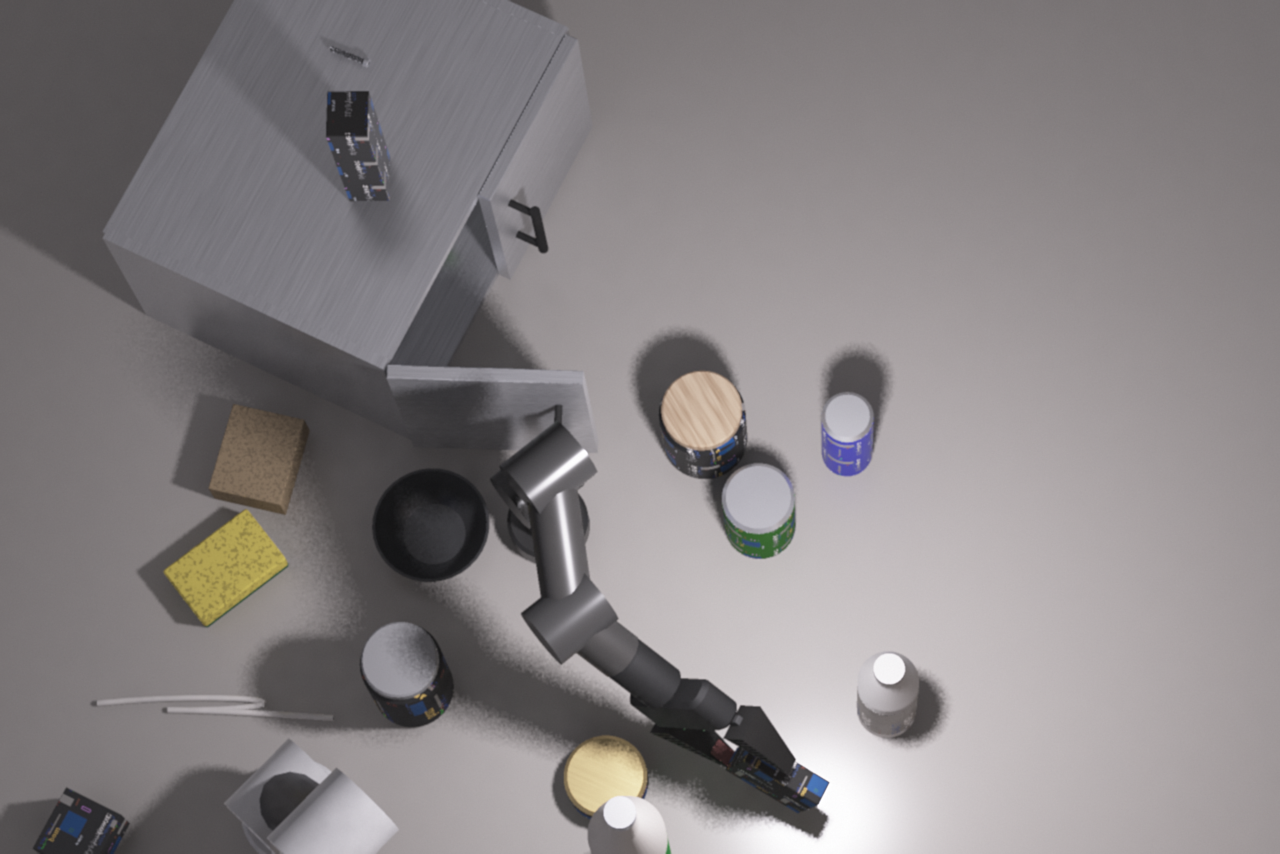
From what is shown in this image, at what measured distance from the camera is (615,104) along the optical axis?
3.858 meters

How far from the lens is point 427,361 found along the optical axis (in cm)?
377.1

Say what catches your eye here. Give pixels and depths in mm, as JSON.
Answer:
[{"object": "can", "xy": [847, 434], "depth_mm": 3596}]

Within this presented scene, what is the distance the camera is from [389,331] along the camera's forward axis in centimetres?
353.9

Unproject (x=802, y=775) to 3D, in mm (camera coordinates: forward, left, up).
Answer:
(3530, -161, -346)

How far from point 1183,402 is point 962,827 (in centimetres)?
50.9

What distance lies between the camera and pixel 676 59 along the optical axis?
3870 mm

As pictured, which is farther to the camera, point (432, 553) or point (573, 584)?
point (432, 553)

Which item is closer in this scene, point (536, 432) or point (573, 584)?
point (573, 584)

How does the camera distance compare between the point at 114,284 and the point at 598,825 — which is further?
the point at 114,284

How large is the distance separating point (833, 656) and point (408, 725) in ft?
1.453

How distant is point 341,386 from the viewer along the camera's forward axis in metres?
3.684

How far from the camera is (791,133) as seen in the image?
383.8 centimetres

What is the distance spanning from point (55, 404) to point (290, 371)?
0.869 ft

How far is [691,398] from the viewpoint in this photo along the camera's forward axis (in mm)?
3638

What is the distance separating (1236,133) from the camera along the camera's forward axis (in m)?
3.812

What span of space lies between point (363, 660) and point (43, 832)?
377 mm

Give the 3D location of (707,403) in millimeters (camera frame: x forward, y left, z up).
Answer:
(3636, -69, 24)
